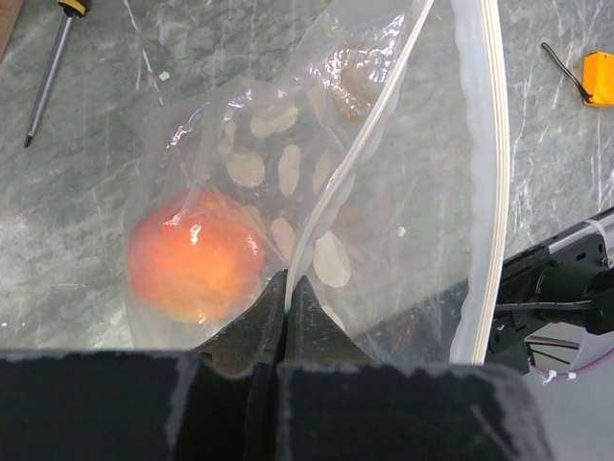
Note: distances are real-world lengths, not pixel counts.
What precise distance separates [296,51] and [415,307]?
258 millimetres

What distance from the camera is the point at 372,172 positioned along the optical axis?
382mm

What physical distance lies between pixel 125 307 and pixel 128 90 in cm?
16.1

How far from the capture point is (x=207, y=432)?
4.1 centimetres

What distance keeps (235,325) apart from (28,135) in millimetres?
267

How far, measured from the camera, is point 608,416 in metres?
0.517

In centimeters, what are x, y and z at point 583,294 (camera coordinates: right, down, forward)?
(26.9, 6.2, 39.5)

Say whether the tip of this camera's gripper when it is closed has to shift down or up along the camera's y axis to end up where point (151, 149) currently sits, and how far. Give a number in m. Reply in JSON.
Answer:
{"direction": "up", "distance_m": 0.079}

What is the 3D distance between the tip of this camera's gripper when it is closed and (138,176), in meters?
0.209

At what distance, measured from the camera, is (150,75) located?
1.017ft

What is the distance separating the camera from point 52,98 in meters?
0.287

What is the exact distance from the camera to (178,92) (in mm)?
318

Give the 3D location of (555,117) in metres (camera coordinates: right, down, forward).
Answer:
(0.284, -0.128, 0.466)

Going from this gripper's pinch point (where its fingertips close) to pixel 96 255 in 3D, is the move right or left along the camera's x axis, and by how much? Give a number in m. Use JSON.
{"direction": "left", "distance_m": 0.149}

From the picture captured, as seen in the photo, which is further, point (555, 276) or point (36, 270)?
point (555, 276)

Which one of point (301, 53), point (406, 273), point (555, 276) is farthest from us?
point (555, 276)

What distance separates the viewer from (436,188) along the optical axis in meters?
0.407

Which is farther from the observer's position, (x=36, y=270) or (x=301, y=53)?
(x=301, y=53)

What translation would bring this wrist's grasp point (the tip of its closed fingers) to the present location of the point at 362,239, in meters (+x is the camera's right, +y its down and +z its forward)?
(0.055, -0.010, 0.228)

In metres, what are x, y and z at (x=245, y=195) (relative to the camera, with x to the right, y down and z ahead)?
(-0.045, -0.025, 0.300)

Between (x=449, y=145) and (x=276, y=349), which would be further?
(x=449, y=145)

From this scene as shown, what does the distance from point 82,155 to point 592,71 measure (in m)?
0.532

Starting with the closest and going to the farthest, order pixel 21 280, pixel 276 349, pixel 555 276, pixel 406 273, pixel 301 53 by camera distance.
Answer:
pixel 276 349 < pixel 21 280 < pixel 301 53 < pixel 406 273 < pixel 555 276

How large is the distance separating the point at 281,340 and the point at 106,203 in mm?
259

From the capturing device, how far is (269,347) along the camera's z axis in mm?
82

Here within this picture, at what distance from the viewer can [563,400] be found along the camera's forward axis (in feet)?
1.589

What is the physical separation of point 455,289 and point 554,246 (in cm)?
15.1
